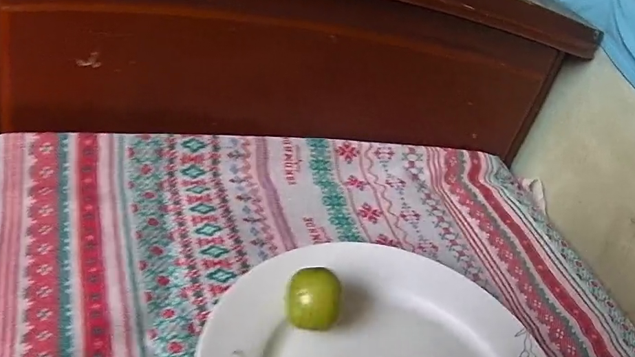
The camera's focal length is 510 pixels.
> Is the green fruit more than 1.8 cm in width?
yep
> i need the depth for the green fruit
25.0 cm
